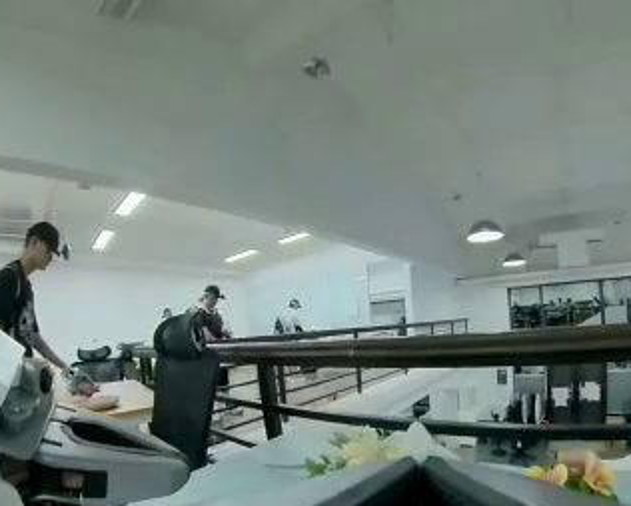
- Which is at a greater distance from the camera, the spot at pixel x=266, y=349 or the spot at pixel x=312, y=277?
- The spot at pixel x=312, y=277.
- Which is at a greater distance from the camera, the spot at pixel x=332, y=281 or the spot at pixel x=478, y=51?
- The spot at pixel x=332, y=281.
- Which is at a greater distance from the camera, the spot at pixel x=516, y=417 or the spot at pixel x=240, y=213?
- The spot at pixel x=516, y=417.
